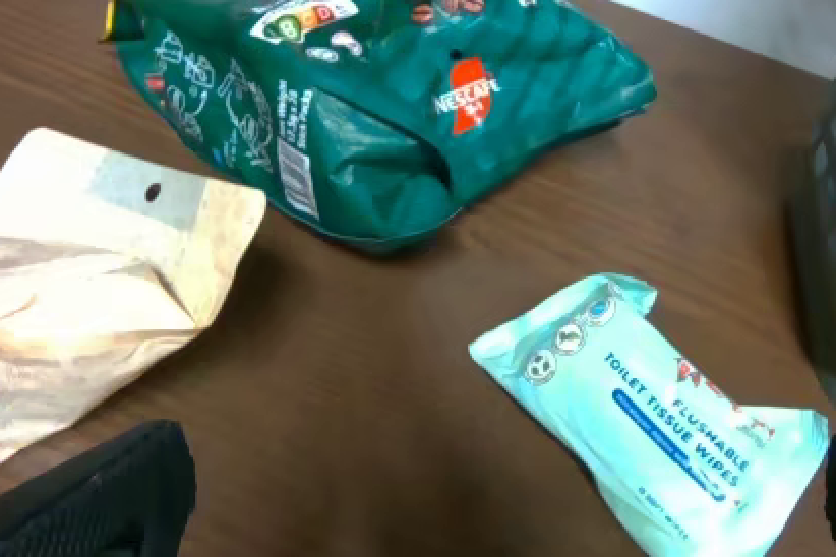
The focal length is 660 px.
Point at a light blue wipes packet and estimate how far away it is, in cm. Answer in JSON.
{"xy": [702, 464], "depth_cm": 22.0}
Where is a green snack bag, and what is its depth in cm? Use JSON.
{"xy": [369, 80], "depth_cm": 27.6}
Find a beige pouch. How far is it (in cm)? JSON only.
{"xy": [29, 305], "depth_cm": 19.2}
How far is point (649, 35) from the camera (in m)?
0.56
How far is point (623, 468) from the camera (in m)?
0.23
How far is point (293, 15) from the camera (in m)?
0.27
